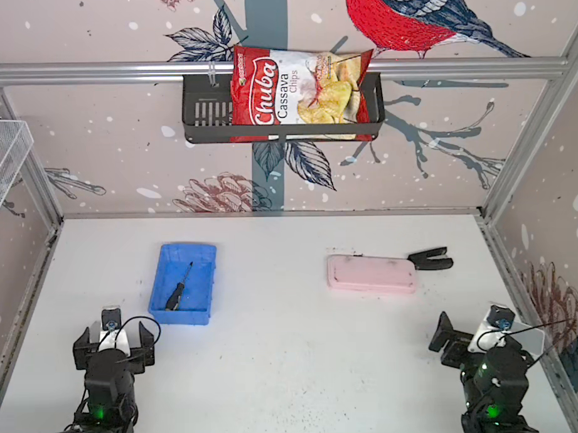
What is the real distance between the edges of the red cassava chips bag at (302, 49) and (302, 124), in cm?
13.7
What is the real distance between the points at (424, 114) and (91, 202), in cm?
87.7
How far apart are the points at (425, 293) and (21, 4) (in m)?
1.035
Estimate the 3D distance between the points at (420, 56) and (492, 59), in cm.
14.5
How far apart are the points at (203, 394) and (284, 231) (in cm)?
51.5
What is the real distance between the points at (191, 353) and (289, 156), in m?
0.539
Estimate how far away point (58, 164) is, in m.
1.152
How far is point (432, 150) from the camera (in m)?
1.139
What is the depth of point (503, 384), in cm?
64.7
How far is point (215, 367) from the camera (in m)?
0.962
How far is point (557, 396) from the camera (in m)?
0.924
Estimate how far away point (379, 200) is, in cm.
125.3
